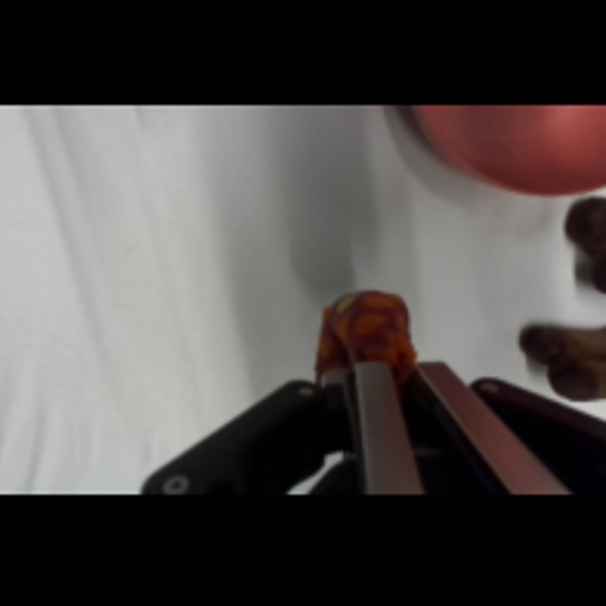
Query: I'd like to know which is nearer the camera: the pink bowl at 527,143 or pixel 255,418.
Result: pixel 255,418
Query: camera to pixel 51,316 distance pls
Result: ~29.1 centimetres
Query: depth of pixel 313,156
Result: ~26.7 centimetres
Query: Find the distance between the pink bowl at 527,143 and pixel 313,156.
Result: ~14.8 centimetres
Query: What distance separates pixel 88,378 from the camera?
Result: ~30.3 centimetres
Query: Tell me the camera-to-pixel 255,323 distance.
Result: ~29.4 centimetres
